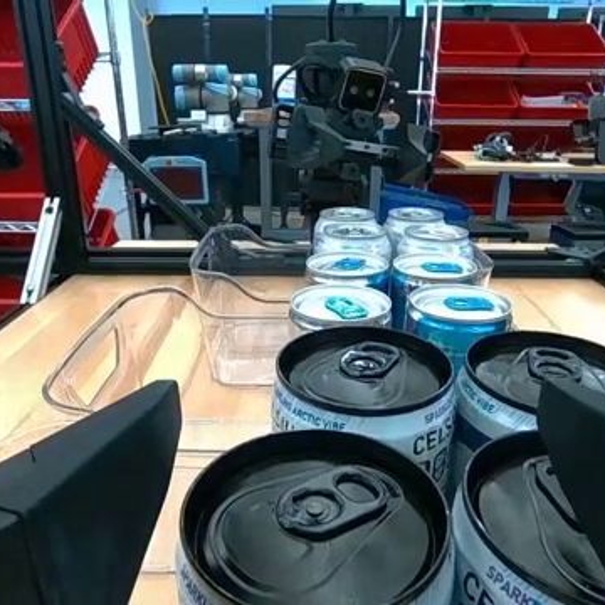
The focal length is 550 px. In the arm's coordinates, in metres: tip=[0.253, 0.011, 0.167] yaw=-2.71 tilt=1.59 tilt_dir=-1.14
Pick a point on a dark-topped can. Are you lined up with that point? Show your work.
Dark-topped can: at (315, 521)
Spot straight below the gripper: (358, 511)
Gap right in the picture ≈ -0.010 m
Gap up in the picture ≈ -0.002 m
Picture right, in the arm's axes = (cos(yaw), sin(yaw)) = (cos(-2.71), sin(-2.71)) = (-0.908, -0.418)
Picture up, in the arm's axes = (-sin(yaw), cos(yaw)) = (0.418, -0.908)
Move = gap right × picture right + gap up × picture up = -0.010 × (-0.908, -0.418) + (-0.002) × (0.418, -0.908) = (0.008, 0.006) m
Goal = tip + move = (0.253, 0.011) + (0.008, 0.006) = (0.261, 0.017) m
Distance to move = √(0.008² + 0.006²) = 0.010 m
Lined up (within 0.02 m)? 0.010 < 0.02, so yes
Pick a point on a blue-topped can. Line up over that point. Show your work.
Blue-topped can: at (457, 313)
Spot straight below the gripper: (358, 511)
Gap right in the picture ≈ 0.063 m
Gap up in the picture ≈ 0.157 m
Picture right, in the arm's axes = (cos(yaw), sin(yaw)) = (cos(-2.71), sin(-2.71)) = (-0.908, -0.418)
Picture up, in the arm's axes = (-sin(yaw), cos(yaw)) = (0.418, -0.908)
Move = gap right × picture right + gap up × picture up = 0.063 × (-0.908, -0.418) + 0.157 × (0.418, -0.908) = (0.008, -0.169) m
Goal = tip + move = (0.253, 0.011) + (0.008, -0.169) = (0.261, -0.158) m
Distance to move = √(0.008² + (-0.169)²) = 0.169 m
Lined up to begin with (within 0.02 m)? 0.169 ≥ 0.02, so no
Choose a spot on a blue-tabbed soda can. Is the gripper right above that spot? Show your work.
Blue-tabbed soda can: at (333, 268)
Spot straight below the gripper: (358, 511)
Gap right in the picture ≈ 0.005 m (as if seen from straight overhead; perspective puts the point's pixel left of the landing spot)
Gap up in the picture ≈ 0.233 m
Picture right, in the arm's axes = (cos(yaw), sin(yaw)) = (cos(-2.71), sin(-2.71)) = (-0.908, -0.418)
Picture up, in the arm's axes = (-sin(yaw), cos(yaw)) = (0.418, -0.908)
Move = gap right × picture right + gap up × picture up = 0.005 × (-0.908, -0.418) + 0.233 × (0.418, -0.908) = (0.093, -0.214) m
Goal = tip + move = (0.253, 0.011) + (0.093, -0.214) = (0.346, -0.203) m
Distance to move = √(0.093² + (-0.214)²) = 0.233 m
Lined up (within 0.02 m)? 0.233 ≥ 0.02, so no
